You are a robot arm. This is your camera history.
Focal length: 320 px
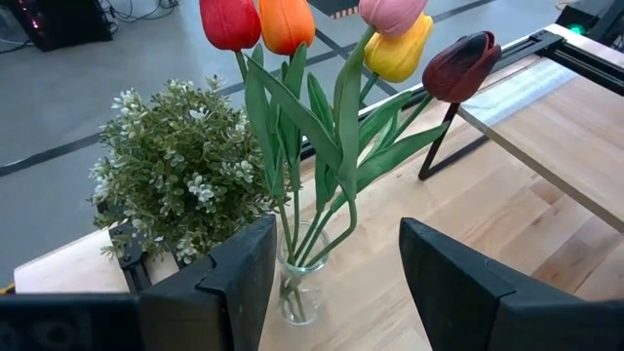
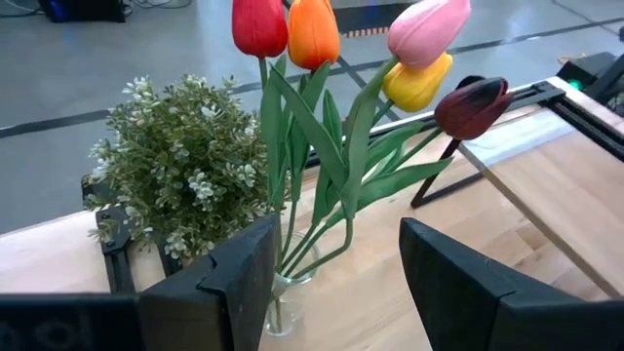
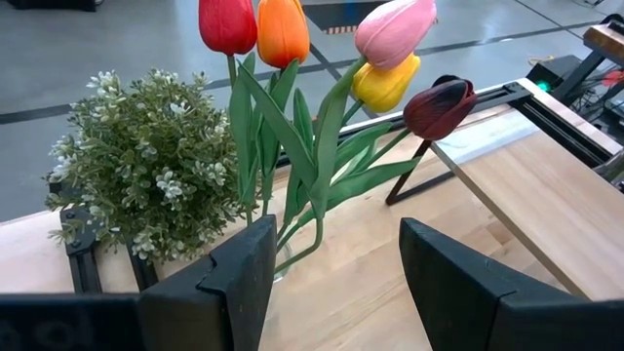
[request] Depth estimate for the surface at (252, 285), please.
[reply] 7.7 centimeters.
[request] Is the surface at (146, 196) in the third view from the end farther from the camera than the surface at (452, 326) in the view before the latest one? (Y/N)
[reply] Y.
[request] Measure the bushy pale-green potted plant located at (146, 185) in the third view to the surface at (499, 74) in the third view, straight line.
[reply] 324.9 centimeters.
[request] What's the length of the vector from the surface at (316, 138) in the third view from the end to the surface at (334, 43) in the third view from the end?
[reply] 233.7 centimeters.
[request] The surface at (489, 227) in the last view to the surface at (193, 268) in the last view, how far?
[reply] 55.5 centimeters.
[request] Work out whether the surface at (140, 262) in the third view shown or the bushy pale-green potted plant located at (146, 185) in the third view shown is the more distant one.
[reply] The surface at (140, 262) in the third view shown.
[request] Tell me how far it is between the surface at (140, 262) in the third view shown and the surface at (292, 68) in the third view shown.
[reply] 30.0 centimeters.
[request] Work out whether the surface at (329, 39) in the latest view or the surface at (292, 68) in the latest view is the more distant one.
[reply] The surface at (329, 39) in the latest view.
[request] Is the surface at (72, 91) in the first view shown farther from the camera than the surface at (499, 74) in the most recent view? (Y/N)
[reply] N.
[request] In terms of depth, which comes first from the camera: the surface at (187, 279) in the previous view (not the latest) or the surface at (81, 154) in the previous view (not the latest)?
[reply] The surface at (187, 279) in the previous view (not the latest).
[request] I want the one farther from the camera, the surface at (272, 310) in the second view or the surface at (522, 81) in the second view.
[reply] The surface at (522, 81) in the second view.
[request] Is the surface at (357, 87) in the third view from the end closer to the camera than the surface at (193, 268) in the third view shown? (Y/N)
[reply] N.
